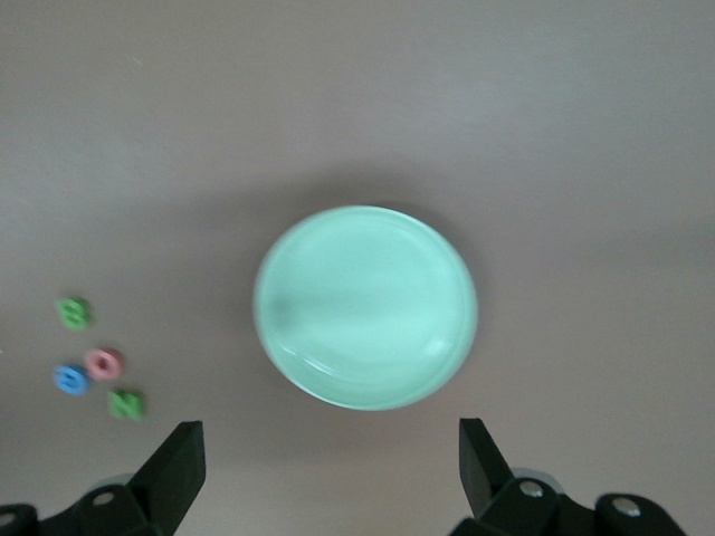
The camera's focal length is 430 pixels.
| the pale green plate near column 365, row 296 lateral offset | Right 1.9 centimeters. |
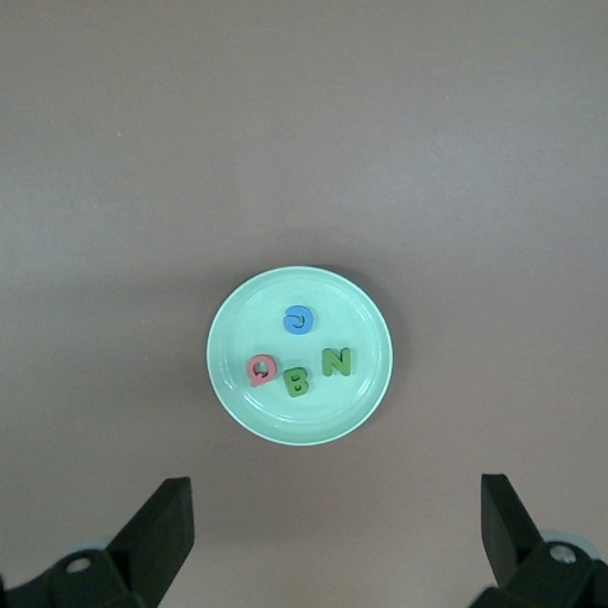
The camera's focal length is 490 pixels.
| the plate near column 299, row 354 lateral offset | Left 6.3 centimeters. |
